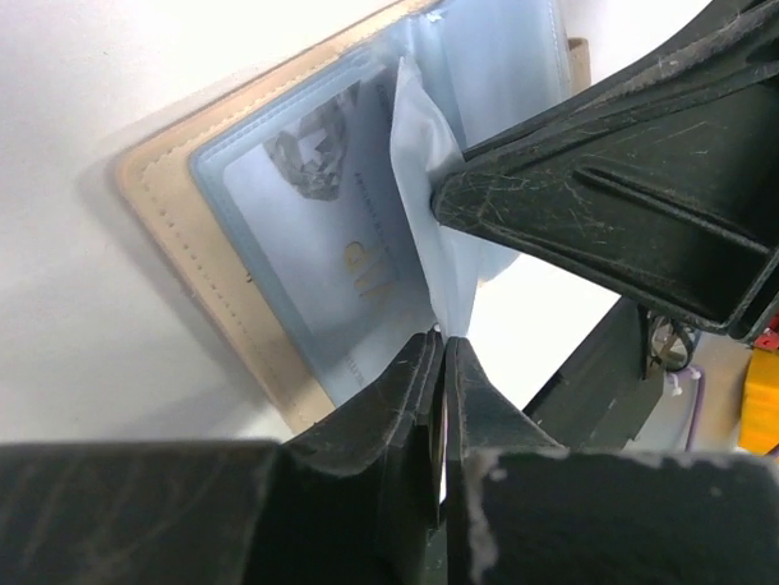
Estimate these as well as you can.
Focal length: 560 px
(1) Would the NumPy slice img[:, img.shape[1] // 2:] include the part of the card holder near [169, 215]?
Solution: no
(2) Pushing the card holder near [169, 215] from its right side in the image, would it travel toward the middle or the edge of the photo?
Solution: the edge
